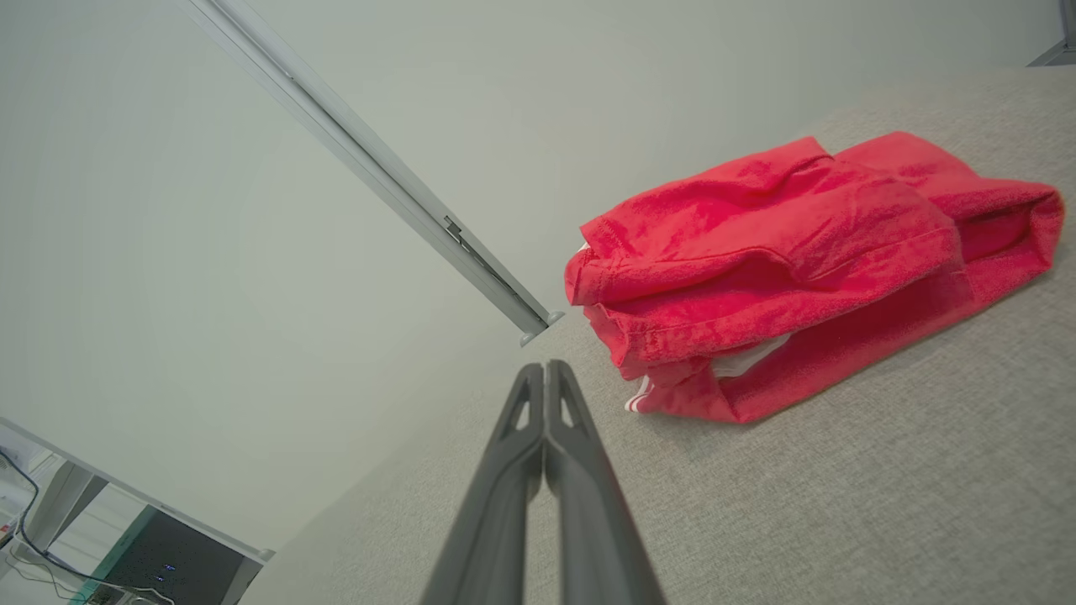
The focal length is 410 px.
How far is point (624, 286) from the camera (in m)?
0.195
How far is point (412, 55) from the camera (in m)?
0.592
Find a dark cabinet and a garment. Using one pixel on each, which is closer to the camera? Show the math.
Dark cabinet: at (177, 562), depth ≈ 164.4 cm
Garment: at (799, 260), depth ≈ 17.0 cm
Comparison: 17.0 < 164.4
Closer to the camera: garment
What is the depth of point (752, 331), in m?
0.176
